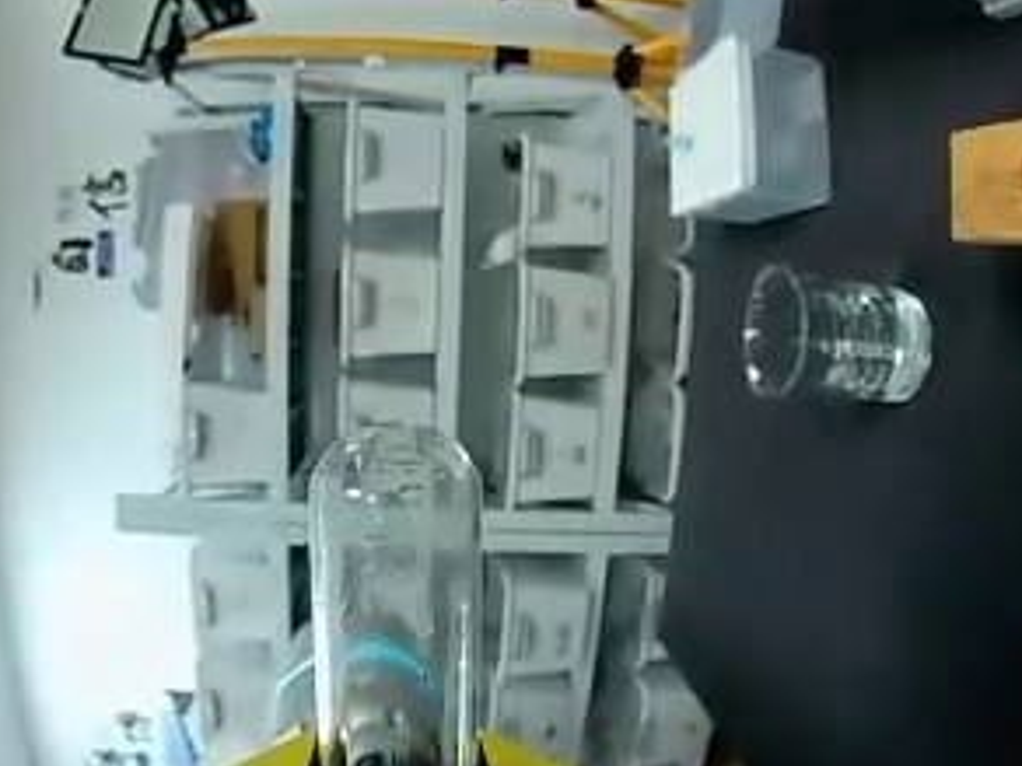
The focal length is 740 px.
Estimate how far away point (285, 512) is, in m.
1.877
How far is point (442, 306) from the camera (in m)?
1.772
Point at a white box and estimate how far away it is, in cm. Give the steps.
Location: (565, 337)
Edges: (563, 271), (563, 376)
Span in the image = 376 − 271 = 105 px
Real span ≈ 25.2 cm
Distance = focal length × real span ÷ span in the image = 740 × 25.2 ÷ 105 = 177.6 cm
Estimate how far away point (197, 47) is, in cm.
153.7
